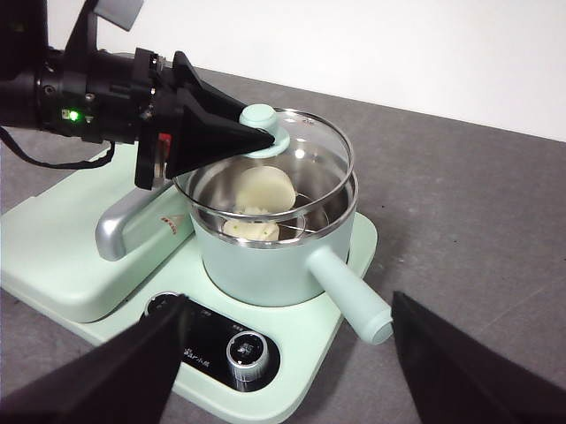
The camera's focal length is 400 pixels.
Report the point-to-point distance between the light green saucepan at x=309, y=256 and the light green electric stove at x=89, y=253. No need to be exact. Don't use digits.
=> two hundred seven millimetres
